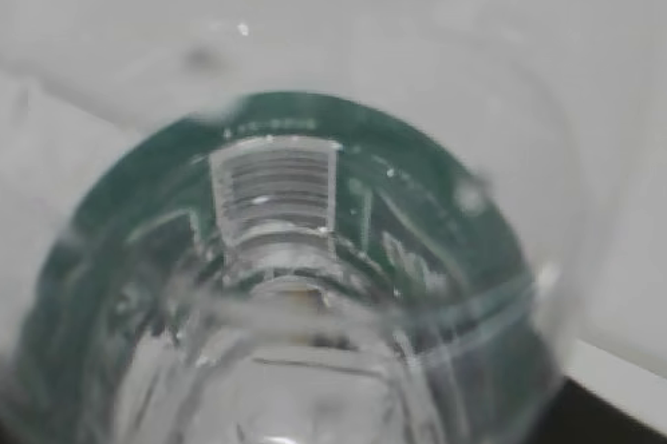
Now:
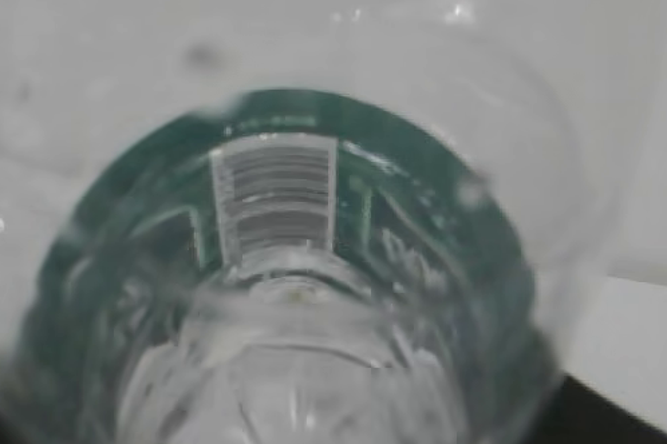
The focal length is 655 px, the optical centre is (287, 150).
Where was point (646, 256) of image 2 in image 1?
[619, 331]
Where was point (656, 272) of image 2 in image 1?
[624, 345]
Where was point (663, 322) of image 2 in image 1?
[618, 392]
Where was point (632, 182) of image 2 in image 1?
[628, 273]
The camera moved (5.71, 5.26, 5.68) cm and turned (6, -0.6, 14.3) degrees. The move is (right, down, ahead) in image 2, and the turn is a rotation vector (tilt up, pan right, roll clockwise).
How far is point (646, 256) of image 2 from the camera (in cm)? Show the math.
Match in image 1: (619, 331)
Lens distortion: small
Corrected for the turn = (619, 331) rotated by (-6, 0.6, -14.3) degrees = (682, 315)
Parallax in y = 315 − 256 = 59 px
Pixels from centre = 315 − 150 = 165 px
Depth = (focal length × move down − pixels from centre × move ahead) ÷ parallax = (655 × 5.26 − 165 × 5.68) ÷ 59 = (3445.3 − 937.2) ÷ 59 = 2508.1 ÷ 59 = 42.5 cm
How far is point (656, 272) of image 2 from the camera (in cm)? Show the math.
Match in image 1: (624, 345)
Lens distortion: small
Corrected for the turn = (624, 345) rotated by (-6, 0.6, -14.3) degrees = (691, 328)
Parallax in y = 328 − 272 = 56 px
Pixels from centre = 328 − 150 = 178 px
Depth = (focal length × move down − pixels from centre × move ahead) ÷ parallax = (655 × 5.26 − 178 × 5.68) ÷ 56 = (3445.3 − 1011.04) ÷ 56 = 2434.26 ÷ 56 = 43.5 cm
